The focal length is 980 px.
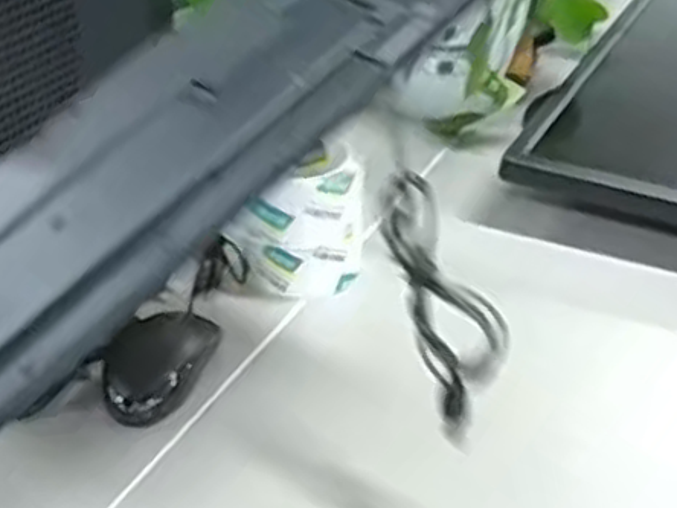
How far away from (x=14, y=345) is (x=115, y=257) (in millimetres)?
62

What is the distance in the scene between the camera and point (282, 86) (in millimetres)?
496

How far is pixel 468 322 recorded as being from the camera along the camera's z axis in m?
0.51

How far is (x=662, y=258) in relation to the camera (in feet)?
2.69

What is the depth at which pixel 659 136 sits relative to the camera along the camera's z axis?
1.27 m

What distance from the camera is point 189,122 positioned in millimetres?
490

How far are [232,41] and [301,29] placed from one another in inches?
1.40

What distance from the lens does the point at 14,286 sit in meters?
0.43

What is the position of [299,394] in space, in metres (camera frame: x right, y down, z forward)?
(-0.029, 0.098, 0.678)

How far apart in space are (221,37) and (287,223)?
7.99 inches

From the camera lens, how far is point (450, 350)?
511 millimetres

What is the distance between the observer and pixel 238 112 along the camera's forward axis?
1.617 ft

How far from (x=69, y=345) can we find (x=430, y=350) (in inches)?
7.37

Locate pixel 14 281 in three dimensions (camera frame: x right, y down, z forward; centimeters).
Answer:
(-15.1, 1.2, 43.7)

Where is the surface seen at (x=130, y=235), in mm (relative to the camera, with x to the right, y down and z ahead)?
(-98, -9, 451)

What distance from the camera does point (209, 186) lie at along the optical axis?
464 mm

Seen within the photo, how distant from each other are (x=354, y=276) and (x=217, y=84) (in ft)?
0.92
